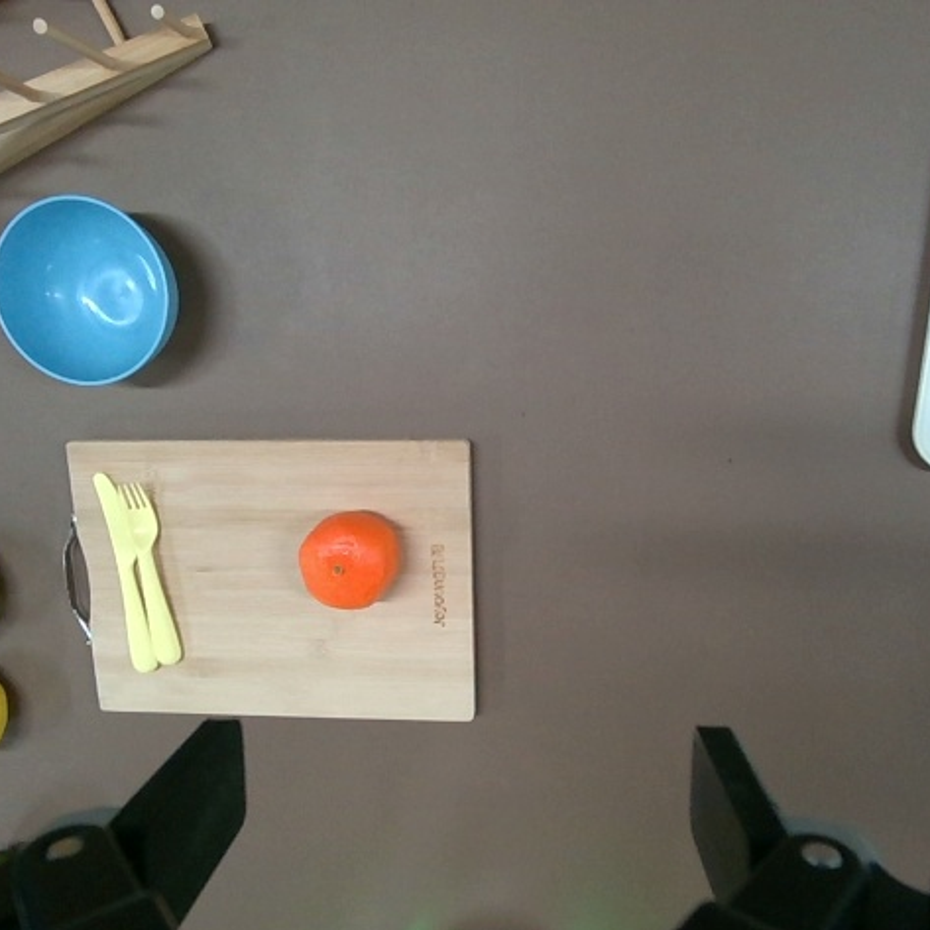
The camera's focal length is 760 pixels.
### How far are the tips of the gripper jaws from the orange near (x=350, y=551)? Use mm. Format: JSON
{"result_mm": 414}

